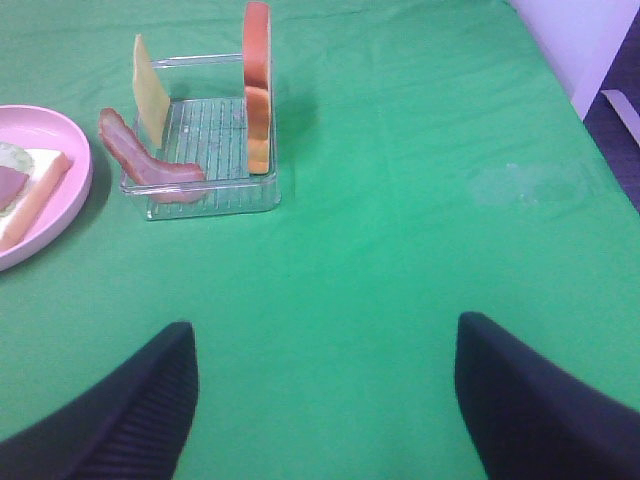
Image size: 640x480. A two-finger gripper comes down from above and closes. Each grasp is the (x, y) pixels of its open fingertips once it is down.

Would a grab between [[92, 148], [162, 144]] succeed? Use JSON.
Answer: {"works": true}

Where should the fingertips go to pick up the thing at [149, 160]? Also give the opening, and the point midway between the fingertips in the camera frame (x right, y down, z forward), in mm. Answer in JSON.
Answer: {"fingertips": [[152, 219], [198, 157]], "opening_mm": 82, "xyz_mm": [-133, -33, 463]}

